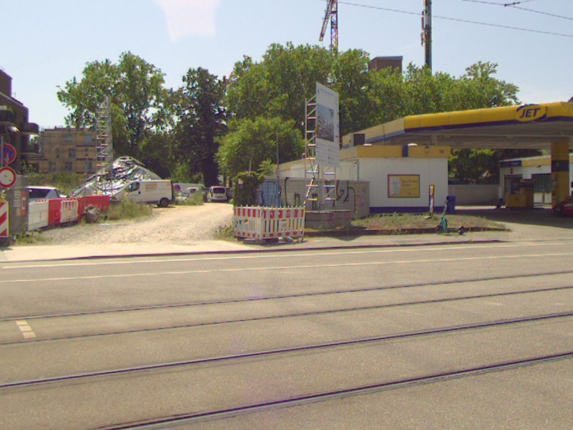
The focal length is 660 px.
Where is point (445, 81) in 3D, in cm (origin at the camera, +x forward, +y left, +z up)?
(8077, -1923, 1570)

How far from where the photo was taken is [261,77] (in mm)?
76114

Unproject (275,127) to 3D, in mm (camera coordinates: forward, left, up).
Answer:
(64264, 1140, 8298)

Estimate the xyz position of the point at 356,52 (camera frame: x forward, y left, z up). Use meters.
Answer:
(78.05, -8.26, 18.70)

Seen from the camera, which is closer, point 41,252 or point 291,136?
point 41,252

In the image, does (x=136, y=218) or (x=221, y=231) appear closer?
(x=221, y=231)

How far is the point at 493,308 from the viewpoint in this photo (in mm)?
8802

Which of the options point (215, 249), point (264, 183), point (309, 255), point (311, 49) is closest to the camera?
point (309, 255)

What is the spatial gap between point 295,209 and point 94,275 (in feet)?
35.8

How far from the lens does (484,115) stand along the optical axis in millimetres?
34517

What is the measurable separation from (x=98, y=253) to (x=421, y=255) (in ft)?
26.7

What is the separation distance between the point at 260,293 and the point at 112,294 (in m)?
2.19

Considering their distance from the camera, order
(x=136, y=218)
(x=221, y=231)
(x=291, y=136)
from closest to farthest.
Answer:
(x=221, y=231) → (x=136, y=218) → (x=291, y=136)

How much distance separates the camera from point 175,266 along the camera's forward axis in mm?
12936

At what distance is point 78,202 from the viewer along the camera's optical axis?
96.2 ft

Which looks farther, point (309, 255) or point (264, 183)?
point (264, 183)

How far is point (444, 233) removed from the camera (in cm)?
2288

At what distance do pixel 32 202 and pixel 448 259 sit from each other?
51.8 feet

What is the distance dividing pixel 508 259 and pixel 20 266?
10.4 metres

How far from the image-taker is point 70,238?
19.5m

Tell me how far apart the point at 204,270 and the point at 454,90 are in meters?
69.3

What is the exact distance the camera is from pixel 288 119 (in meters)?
65.4

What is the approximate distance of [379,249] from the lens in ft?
56.4
